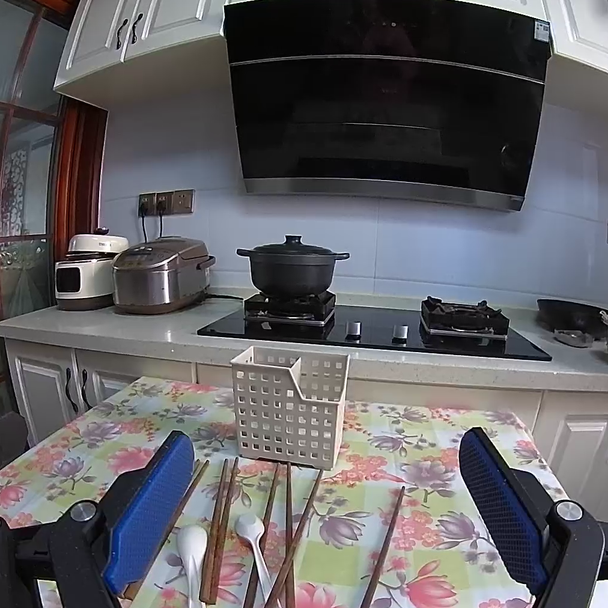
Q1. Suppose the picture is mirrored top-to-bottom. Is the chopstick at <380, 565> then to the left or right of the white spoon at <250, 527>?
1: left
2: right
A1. 2: right

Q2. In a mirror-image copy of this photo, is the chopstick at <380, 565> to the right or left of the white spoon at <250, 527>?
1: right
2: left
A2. 2: left

